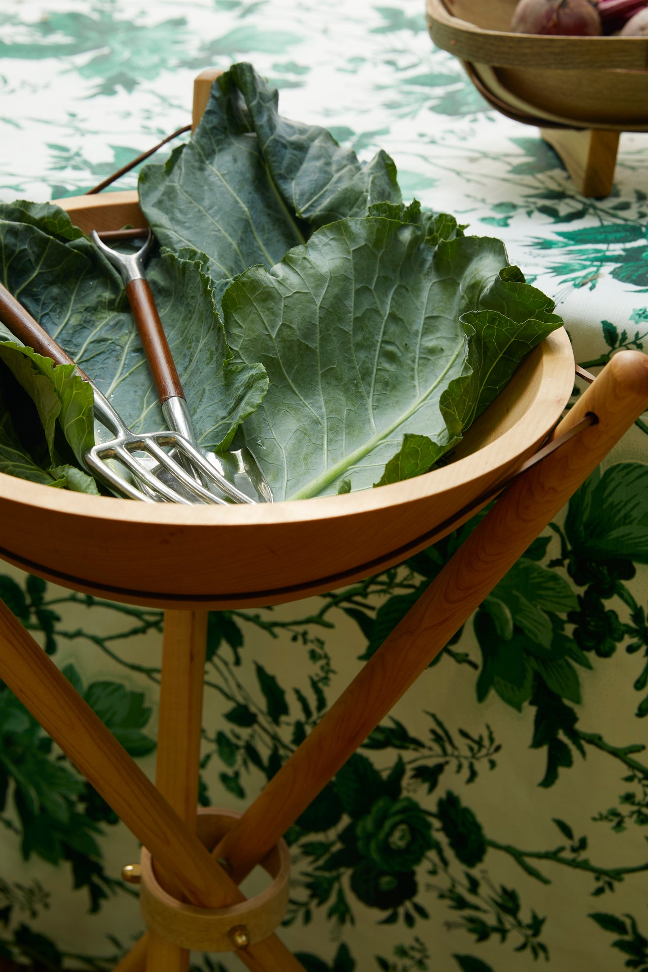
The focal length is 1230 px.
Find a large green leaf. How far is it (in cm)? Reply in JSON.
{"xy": [376, 347], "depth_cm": 96.1}
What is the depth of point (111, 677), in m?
1.320
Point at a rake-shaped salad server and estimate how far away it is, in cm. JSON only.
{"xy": [171, 390], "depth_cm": 94.3}
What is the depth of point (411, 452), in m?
0.839
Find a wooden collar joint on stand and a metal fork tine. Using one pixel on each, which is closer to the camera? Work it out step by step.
Wooden collar joint on stand: pixel (217, 920), depth ≈ 102.3 cm
Metal fork tine: pixel (150, 476), depth ≈ 85.3 cm
Compare the depths: 85.3 < 102.3
Answer: metal fork tine
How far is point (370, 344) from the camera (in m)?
0.962
